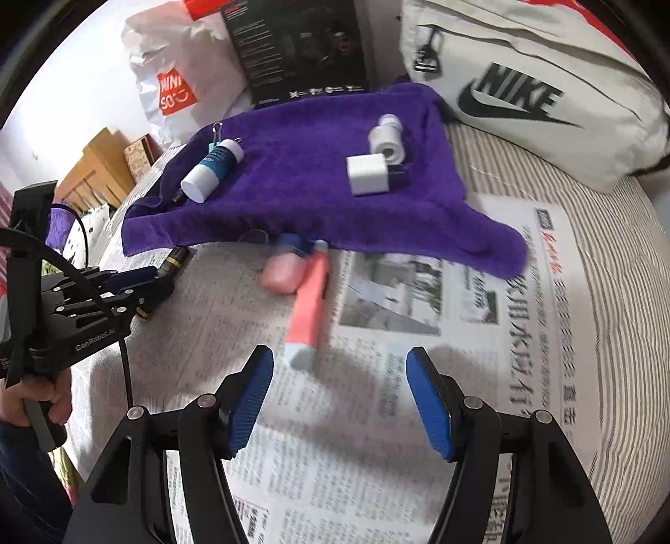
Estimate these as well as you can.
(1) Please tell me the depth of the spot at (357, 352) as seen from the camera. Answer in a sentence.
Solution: It's about 14 cm away.
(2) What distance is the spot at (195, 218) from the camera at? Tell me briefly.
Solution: About 18 cm from the camera.
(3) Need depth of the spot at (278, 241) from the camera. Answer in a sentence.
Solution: The camera is 17 cm from the spot at (278, 241).
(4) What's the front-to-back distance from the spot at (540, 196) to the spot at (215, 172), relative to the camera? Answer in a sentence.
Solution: It's 6 cm deeper.
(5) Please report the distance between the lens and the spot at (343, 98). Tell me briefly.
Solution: About 25 cm from the camera.
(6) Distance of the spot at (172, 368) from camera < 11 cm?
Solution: No.
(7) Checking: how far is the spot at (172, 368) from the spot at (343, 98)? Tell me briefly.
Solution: Around 33 cm.
